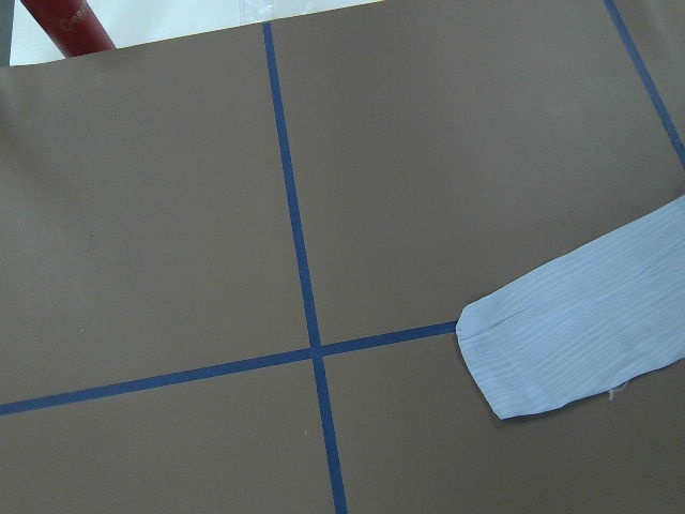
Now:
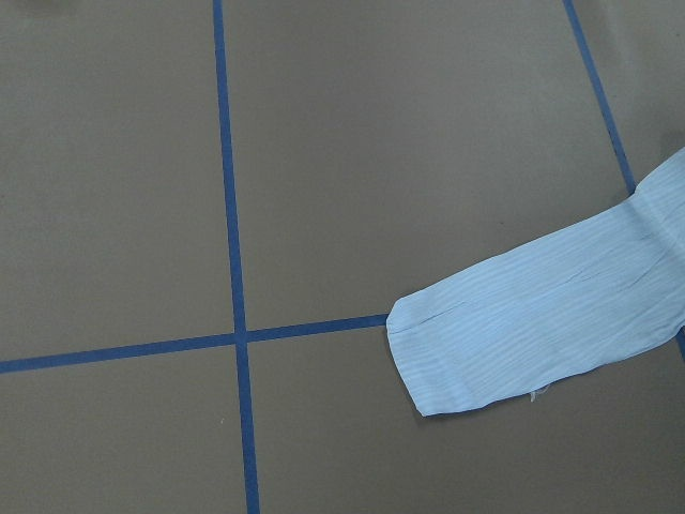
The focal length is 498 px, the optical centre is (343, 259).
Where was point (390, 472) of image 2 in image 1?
[472, 476]
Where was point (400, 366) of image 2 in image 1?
[474, 371]
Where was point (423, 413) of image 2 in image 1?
[500, 417]
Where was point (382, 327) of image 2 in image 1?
[452, 334]
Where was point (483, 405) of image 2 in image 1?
[560, 405]
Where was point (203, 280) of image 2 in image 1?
[277, 299]
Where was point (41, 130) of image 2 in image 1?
[120, 172]
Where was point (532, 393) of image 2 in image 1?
[610, 391]
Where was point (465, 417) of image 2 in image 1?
[543, 418]
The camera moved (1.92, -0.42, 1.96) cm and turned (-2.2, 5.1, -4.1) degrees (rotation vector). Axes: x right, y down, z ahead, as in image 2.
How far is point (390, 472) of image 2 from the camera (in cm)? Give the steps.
Match in image 1: (472, 476)
Lens distortion: small
With the camera's turn undone = (472, 476) rotated by (2.2, -5.1, 4.1) degrees = (410, 457)
Parallax in x = 410 - 390 = 20 px
Pixels from centre = 410 - 343 = 67 px
Depth = (focal length * move right - pixels from centre * move ahead) / parallax = (498 * 1.92 - 67 * 1.96) / 20 = (956.16 - 131.32) / 20 = 824.84 / 20 = 41.2 cm
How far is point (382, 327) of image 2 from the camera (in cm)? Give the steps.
Match in image 1: (452, 334)
Lens distortion: small
With the camera's turn undone = (452, 334) rotated by (2.2, -5.1, 4.1) degrees = (401, 319)
Parallax in x = 401 - 382 = 19 px
Pixels from centre = 401 - 343 = 58 px
Depth = (focal length * move right - pixels from centre * move ahead) / parallax = (498 * 1.92 - 58 * 1.96) / 19 = (956.16 - 113.68) / 19 = 842.48 / 19 = 44.3 cm
